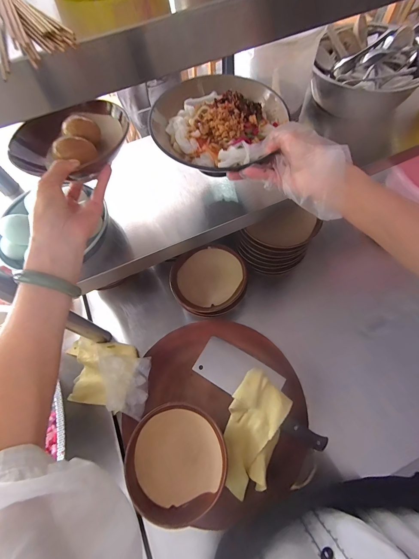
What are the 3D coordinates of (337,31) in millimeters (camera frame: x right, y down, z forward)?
(268, -518, 549)

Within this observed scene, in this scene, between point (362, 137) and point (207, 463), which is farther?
point (362, 137)

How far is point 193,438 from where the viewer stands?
53.4 cm

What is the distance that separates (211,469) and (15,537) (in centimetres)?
40.1

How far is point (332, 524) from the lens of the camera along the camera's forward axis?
21.6 cm

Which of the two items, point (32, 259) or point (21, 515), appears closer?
point (21, 515)

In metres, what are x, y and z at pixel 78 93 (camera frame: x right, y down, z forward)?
(-0.257, -0.365, 0.516)

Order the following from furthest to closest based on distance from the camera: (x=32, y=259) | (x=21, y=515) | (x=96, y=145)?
1. (x=96, y=145)
2. (x=32, y=259)
3. (x=21, y=515)

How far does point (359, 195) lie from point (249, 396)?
0.419m

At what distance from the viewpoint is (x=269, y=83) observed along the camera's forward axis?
1.878 feet

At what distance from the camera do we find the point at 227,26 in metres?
0.475

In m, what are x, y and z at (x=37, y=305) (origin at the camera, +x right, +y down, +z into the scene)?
(-0.173, 0.026, 0.265)

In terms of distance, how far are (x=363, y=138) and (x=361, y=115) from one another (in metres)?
0.057

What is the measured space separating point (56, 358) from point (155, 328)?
0.443 metres

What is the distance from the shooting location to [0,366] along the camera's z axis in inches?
9.61

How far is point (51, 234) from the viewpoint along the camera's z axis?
28.1 centimetres

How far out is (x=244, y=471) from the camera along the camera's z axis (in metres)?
0.504

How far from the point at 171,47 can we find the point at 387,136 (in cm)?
54.1

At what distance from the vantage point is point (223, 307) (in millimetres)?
634

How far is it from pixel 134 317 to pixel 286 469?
0.495 metres

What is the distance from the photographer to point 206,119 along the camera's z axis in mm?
387

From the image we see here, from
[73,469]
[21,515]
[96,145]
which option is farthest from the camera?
[96,145]

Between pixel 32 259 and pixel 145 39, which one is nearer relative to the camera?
pixel 32 259
